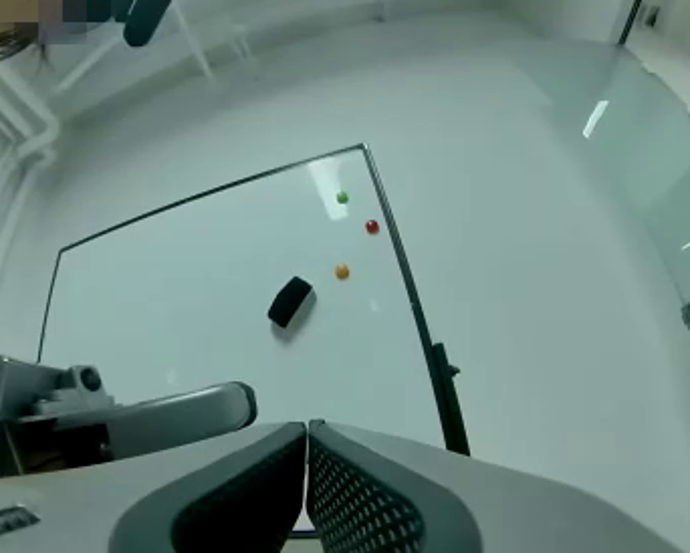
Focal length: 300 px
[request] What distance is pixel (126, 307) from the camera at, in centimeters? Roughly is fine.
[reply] 68
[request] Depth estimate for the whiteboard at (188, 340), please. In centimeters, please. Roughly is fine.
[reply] 62
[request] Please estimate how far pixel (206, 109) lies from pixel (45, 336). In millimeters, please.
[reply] 1441
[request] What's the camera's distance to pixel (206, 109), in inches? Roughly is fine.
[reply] 60
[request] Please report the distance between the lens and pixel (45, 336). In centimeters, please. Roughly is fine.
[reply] 68
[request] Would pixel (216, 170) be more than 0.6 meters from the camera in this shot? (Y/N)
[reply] Y
